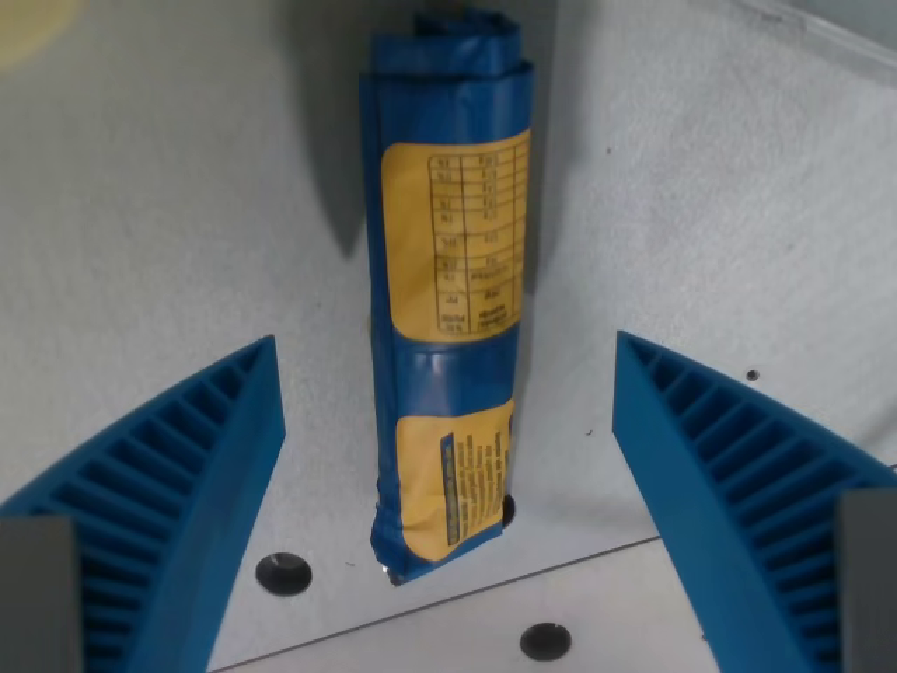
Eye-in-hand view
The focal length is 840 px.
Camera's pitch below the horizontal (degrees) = 62
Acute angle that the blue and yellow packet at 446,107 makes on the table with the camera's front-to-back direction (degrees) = 4
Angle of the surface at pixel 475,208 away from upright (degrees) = 76
